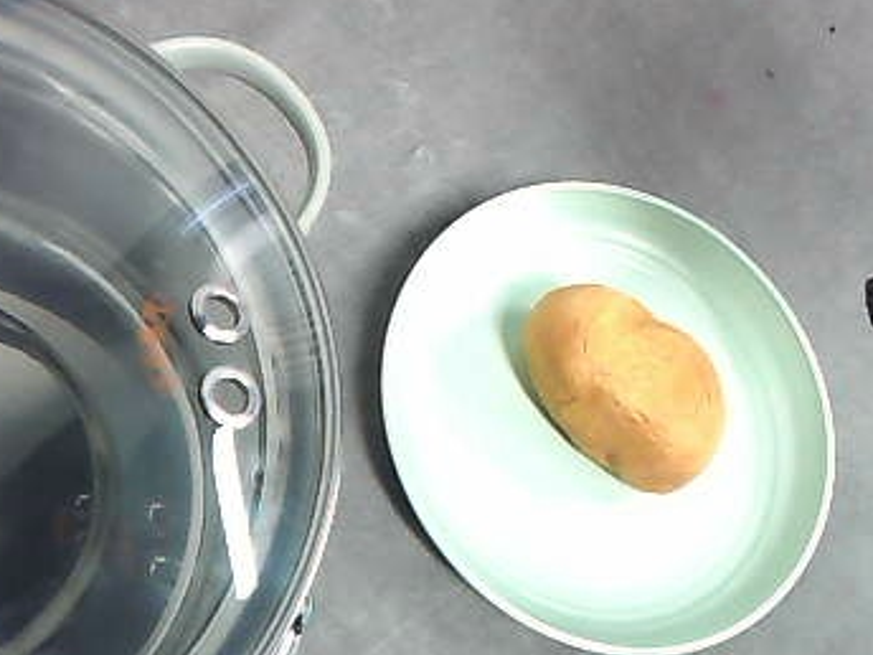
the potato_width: 2.4 in
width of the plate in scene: 8.1 in
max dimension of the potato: 3.6 in
